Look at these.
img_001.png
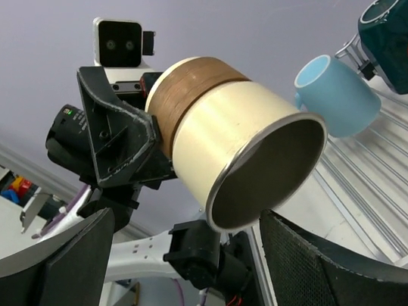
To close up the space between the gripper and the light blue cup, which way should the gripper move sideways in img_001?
right
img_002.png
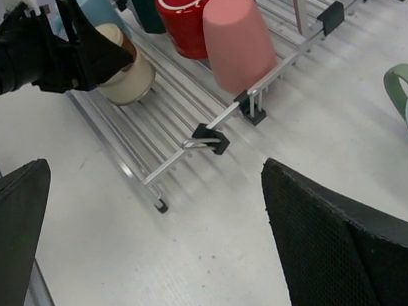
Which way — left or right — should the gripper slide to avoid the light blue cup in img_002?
right
